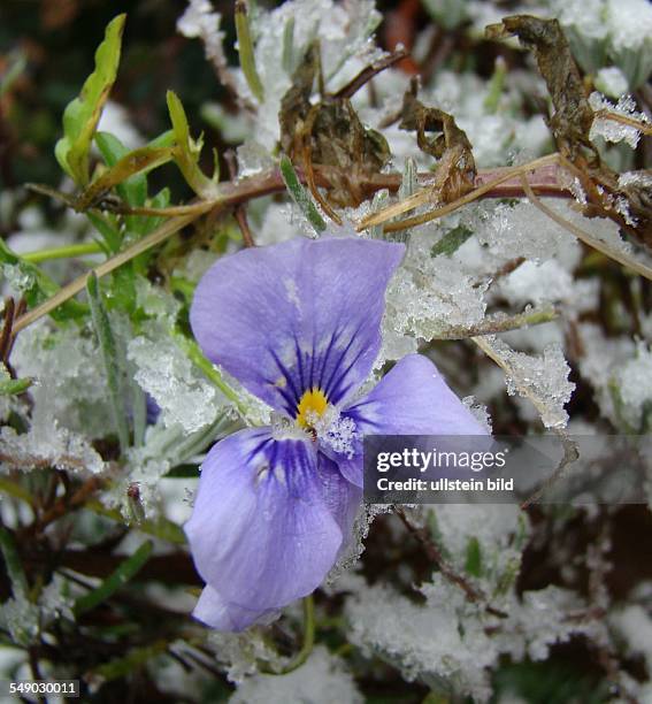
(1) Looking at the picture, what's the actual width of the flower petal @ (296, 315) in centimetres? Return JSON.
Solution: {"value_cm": 2.6}
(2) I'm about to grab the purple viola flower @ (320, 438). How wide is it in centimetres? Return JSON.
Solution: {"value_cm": 3.6}
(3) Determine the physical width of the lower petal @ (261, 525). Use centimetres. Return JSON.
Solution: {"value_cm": 1.8}
